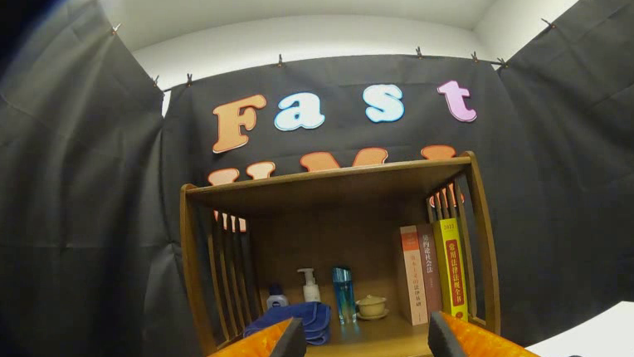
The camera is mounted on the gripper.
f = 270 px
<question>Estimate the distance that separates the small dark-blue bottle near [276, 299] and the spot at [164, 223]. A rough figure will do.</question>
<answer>76 cm</answer>
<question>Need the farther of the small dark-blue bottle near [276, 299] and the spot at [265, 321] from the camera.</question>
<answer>the small dark-blue bottle near [276, 299]</answer>
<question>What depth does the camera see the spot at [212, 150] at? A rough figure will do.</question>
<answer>133 cm</answer>
